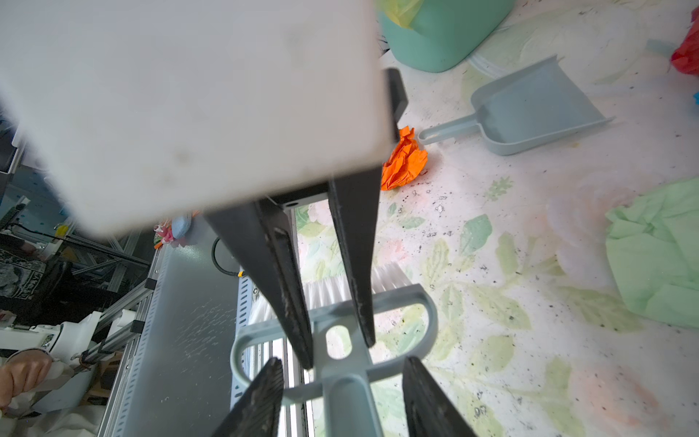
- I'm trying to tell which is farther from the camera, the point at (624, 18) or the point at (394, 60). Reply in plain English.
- That's the point at (394, 60).
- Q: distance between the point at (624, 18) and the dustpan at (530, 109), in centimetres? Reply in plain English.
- About 14.2 centimetres.
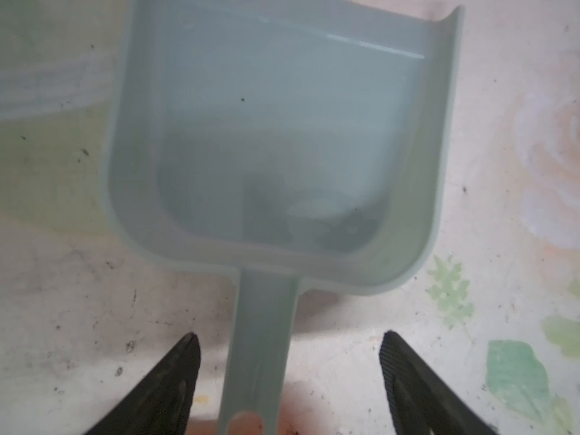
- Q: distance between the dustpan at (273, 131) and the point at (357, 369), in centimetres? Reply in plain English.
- About 11.2 centimetres.
